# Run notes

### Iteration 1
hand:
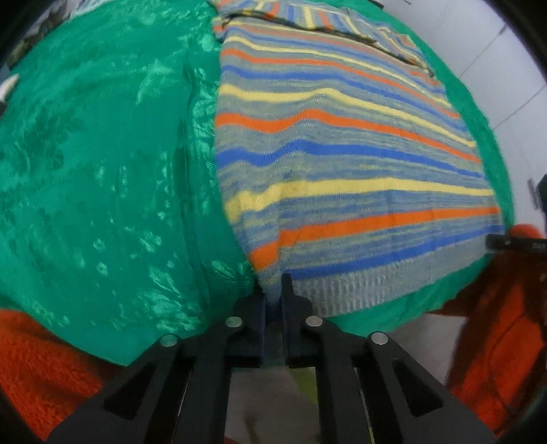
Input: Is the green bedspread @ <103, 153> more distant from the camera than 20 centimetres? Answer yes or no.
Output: No
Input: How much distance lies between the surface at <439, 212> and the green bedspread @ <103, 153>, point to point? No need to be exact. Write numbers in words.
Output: Twenty-seven centimetres
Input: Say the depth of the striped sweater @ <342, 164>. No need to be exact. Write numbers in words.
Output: Thirteen centimetres
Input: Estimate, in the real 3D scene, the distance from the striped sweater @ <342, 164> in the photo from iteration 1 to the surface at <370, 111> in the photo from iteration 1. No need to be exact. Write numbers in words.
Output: Seven centimetres

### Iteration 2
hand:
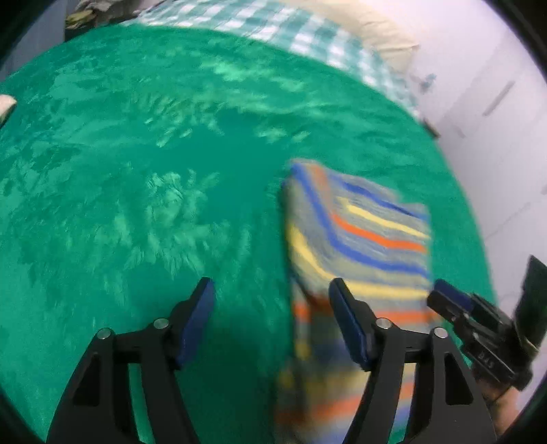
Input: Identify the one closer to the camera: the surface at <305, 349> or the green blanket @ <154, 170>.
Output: The surface at <305, 349>
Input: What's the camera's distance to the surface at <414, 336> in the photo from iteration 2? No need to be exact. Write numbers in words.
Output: Seven centimetres
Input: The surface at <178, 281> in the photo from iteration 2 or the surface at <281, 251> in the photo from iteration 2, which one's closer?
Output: The surface at <178, 281> in the photo from iteration 2
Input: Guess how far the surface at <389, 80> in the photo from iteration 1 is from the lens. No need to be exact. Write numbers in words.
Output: Eighteen centimetres
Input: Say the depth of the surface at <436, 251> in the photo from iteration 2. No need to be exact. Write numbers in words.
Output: Twenty-six centimetres
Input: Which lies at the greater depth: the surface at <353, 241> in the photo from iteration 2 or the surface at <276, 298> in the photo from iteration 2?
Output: The surface at <353, 241> in the photo from iteration 2
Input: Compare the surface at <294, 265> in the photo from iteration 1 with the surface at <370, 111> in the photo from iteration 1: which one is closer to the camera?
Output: The surface at <294, 265> in the photo from iteration 1
